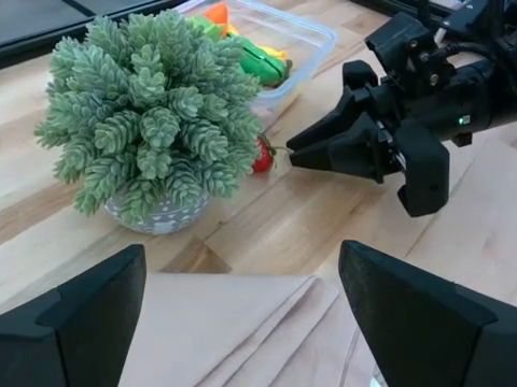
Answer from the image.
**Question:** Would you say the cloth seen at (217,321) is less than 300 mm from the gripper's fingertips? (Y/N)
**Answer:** Y

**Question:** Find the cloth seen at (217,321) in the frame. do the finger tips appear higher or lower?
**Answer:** higher

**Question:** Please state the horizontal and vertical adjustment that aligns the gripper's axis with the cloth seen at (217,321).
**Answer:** left 6 mm, down 87 mm

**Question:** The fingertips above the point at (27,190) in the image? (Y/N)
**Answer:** N

